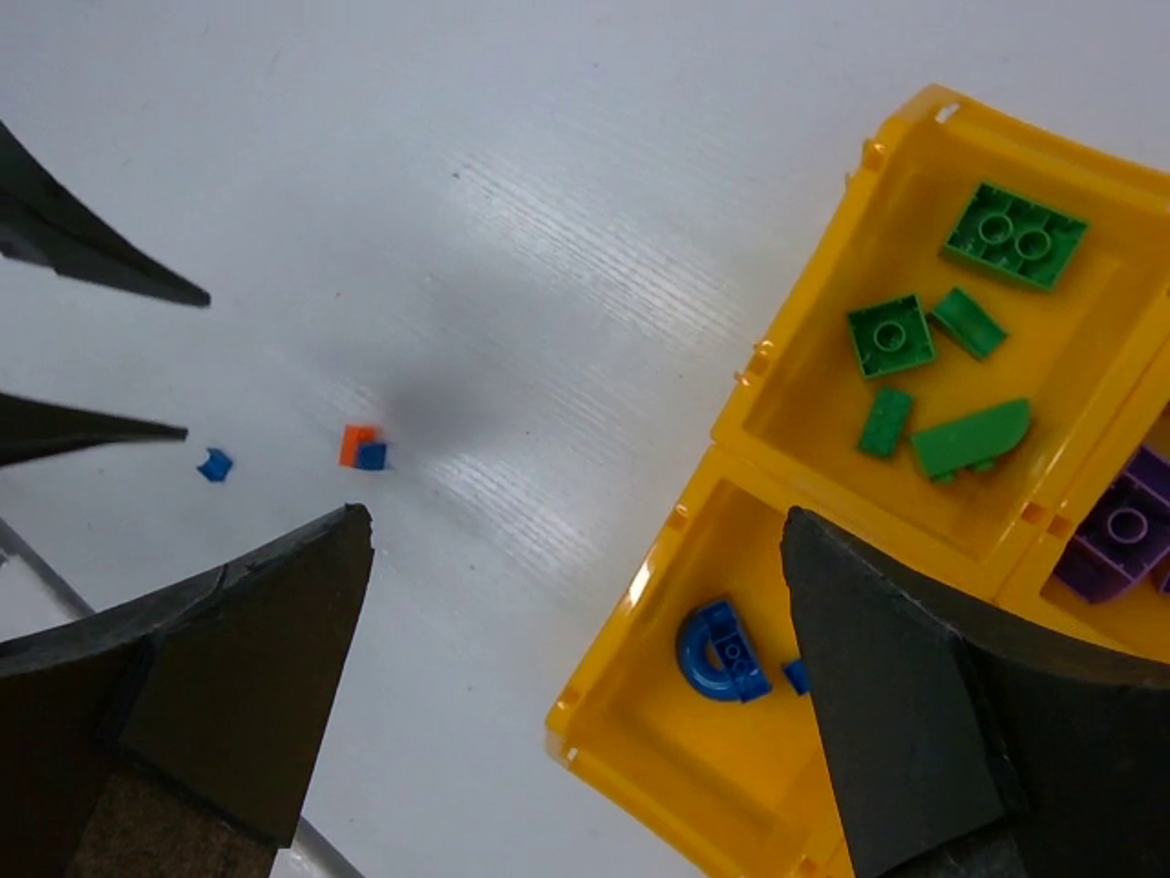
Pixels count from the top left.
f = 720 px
> What's the physical length of the small green plastic brick near (1013, 236)?
~0.046 m
> Tell me how far into the scene the small blue brick near (372, 452) sits, measured from the camera.
~0.418 m
> When you look at this picture and think about how far things are from the camera, which would you say is nearer, the small green plastic brick near (1013, 236) or the yellow-orange plastic divided tray near (724, 778)?
the small green plastic brick
